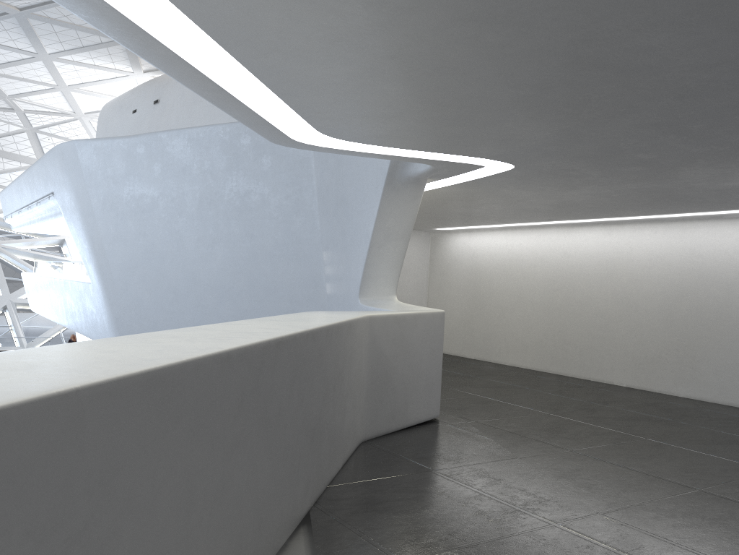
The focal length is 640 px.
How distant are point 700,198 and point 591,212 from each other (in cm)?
289

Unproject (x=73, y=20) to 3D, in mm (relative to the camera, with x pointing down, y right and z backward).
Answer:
(-12756, -14729, -31820)

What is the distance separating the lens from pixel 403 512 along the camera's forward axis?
591cm

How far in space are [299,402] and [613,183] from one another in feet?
23.0

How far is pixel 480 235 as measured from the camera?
62.3 feet

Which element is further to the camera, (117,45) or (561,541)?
(117,45)

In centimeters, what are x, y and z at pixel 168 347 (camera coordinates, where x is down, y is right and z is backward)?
(40, -114, -364)

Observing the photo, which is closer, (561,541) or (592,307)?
(561,541)

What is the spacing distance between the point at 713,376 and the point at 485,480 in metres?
8.57

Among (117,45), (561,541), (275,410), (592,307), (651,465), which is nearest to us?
(275,410)

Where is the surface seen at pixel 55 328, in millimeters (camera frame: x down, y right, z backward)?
(3290, -20322, -41381)

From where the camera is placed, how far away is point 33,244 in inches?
1711

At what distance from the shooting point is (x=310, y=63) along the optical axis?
4935mm

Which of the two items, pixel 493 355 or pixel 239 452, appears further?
pixel 493 355

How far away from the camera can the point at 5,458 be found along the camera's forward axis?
198cm

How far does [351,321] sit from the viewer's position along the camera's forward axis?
289 inches

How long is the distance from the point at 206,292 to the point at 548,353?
8.91m

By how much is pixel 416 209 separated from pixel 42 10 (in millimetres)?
28258

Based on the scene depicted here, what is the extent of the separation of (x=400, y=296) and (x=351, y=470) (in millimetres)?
13282

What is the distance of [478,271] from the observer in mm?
19024

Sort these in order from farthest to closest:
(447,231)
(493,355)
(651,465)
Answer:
(447,231)
(493,355)
(651,465)

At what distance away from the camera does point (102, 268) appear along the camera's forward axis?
706 inches

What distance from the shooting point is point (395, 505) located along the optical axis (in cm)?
609
